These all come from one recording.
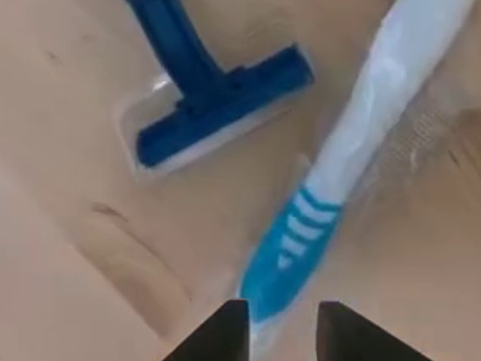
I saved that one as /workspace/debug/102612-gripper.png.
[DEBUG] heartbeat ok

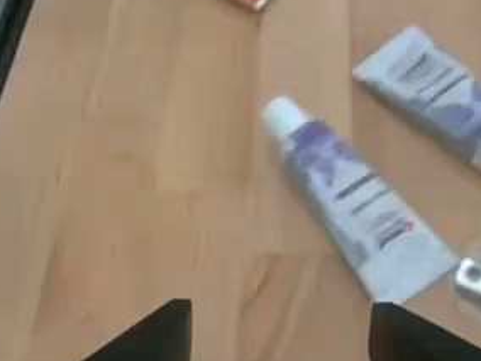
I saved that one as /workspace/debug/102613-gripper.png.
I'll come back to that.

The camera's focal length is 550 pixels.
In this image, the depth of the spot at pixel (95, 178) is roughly 27.1 centimetres.
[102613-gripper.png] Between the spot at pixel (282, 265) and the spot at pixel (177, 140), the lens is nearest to the spot at pixel (282, 265).
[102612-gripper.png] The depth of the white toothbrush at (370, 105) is 11.0 centimetres.
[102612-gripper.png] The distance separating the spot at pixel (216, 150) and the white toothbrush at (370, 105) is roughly 3.5 centimetres.
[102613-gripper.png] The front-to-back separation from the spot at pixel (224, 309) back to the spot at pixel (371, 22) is 6.7 centimetres.
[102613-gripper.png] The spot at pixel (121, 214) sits 25.6 centimetres from the camera.
